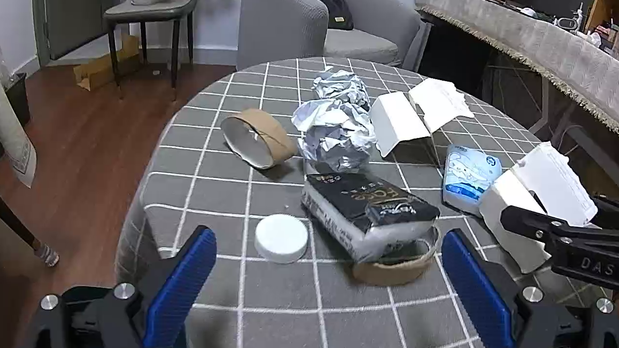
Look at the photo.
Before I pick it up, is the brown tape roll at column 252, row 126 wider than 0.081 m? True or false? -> false
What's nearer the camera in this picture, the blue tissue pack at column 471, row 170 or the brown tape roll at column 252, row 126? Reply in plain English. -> Pretty sure it's the brown tape roll.
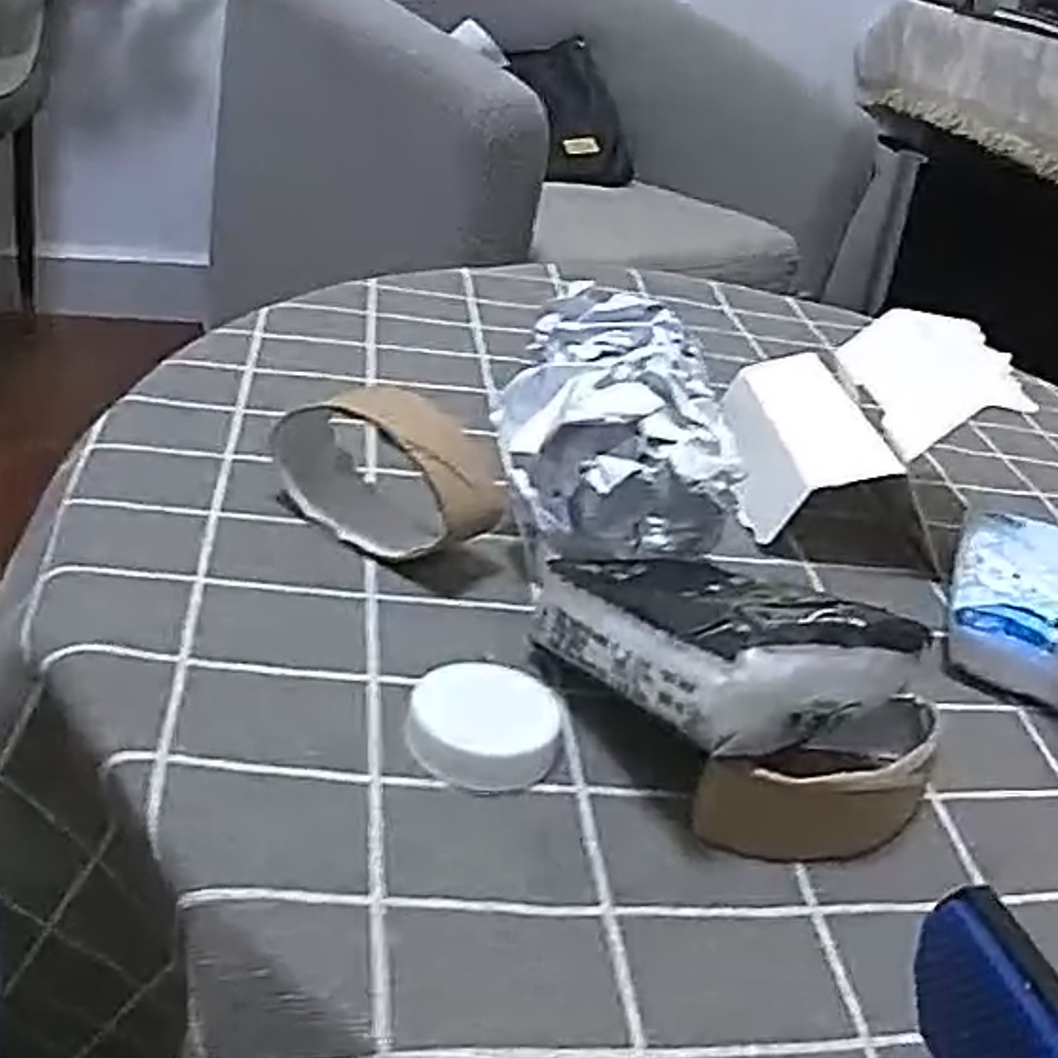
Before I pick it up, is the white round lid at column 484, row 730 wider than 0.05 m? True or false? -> false
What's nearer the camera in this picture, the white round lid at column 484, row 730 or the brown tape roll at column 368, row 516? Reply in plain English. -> Pretty sure it's the white round lid.
